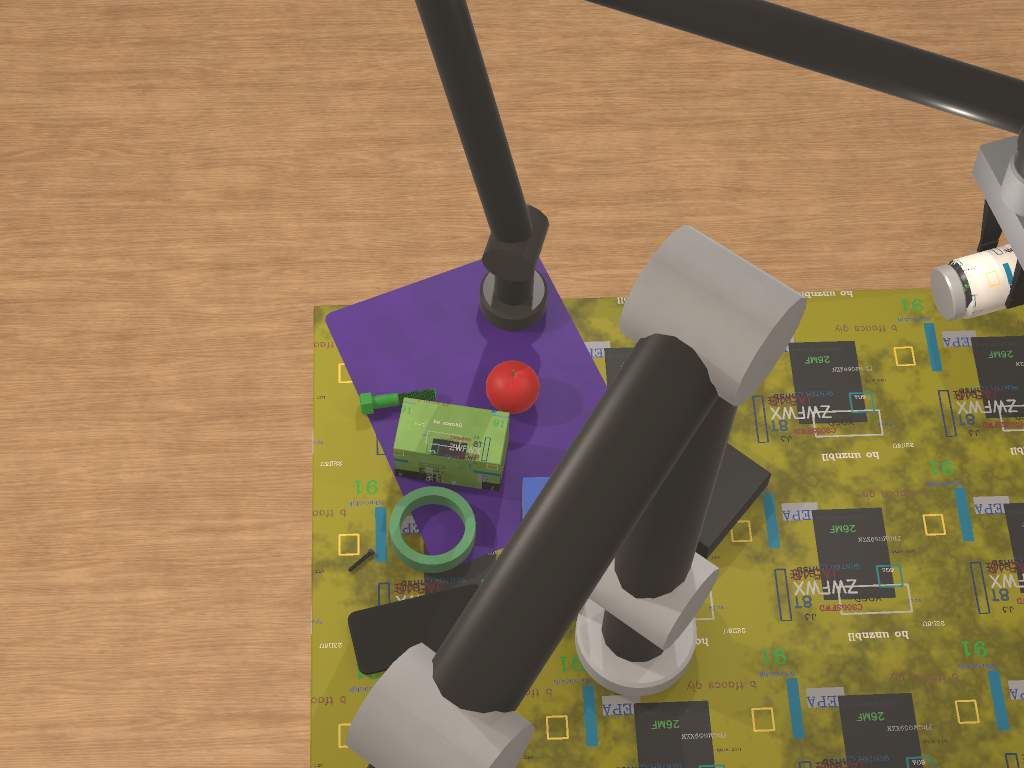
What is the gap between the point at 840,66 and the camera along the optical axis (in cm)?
167.5

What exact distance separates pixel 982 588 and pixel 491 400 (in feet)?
1.993

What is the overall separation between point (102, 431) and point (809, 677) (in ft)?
5.092

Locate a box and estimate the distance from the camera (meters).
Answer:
(451, 444), 2.063 meters

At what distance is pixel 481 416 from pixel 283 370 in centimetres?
118.0

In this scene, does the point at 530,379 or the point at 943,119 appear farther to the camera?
the point at 943,119

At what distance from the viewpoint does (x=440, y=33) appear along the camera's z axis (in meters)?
1.792

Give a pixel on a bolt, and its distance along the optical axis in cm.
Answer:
[392, 399], 214.9 cm

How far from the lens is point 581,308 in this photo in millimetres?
2240

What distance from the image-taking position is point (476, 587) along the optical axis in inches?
80.57

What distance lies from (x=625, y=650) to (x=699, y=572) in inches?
6.86

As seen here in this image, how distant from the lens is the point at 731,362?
1.383 m

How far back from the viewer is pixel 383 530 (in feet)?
6.849

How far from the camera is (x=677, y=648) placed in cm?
198.7

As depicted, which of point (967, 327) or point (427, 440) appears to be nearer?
point (427, 440)

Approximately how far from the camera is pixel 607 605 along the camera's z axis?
1856mm

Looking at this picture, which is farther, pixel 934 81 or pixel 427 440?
pixel 427 440

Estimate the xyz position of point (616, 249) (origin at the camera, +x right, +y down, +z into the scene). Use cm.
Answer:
(19.4, -24.9, 334.0)

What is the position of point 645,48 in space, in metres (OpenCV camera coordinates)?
(0.265, -0.665, 3.574)
